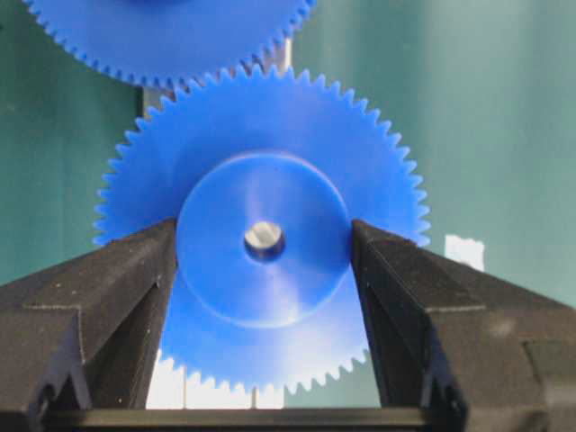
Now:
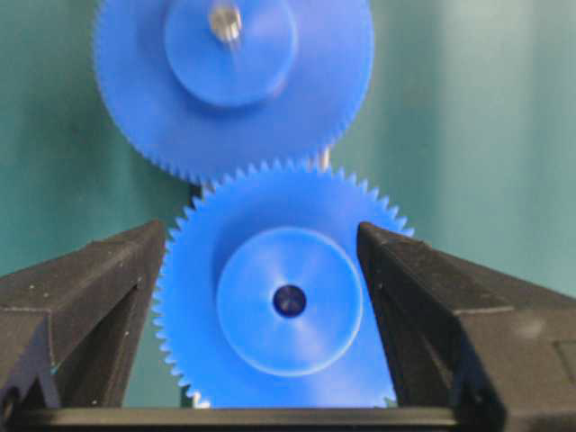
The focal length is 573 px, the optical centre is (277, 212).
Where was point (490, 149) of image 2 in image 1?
[477, 44]
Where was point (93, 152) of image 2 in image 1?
[23, 55]
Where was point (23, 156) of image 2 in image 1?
out of view
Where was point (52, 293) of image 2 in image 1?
on the gripper
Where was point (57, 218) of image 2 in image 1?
out of view
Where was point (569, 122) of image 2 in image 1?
out of view
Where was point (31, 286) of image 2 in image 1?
on the gripper
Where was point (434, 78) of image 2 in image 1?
out of view
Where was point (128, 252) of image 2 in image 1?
on the gripper
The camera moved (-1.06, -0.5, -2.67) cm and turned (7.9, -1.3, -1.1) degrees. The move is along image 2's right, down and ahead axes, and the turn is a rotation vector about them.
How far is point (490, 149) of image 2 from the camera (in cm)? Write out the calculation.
Same point in image 1: (477, 44)
Lens distortion: small
Without the rotation = (477, 44) rotated by (-7.9, 1.3, 1.1) degrees = (488, 130)
Shift in y = 130 − 149 = -19 px
Pixels from centre = 130 − 212 = -82 px
Depth = (focal length × move down − pixels from centre × move ahead) / shift = (573 × (-0.5) − (-82) × (-2.67)) / (-19) = (-286.5 − 218.94) / (-19) = -505.44 / (-19) = 26.6 cm
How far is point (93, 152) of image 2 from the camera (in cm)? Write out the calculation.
Same point in image 1: (23, 55)
Lens distortion: small
Without the rotation = (23, 55) rotated by (-7.9, 1.3, 1.1) degrees = (47, 134)
Shift in x = 47 − 93 = -46 px
Pixels from centre = 47 − 277 = -230 px
Depth = (focal length × move right − pixels from centre × move ahead) / shift = (573 × (-1.06) − (-230) × (-2.67)) / (-46) = (-607.38 − 614.1) / (-46) = -1221.48 / (-46) = 26.6 cm
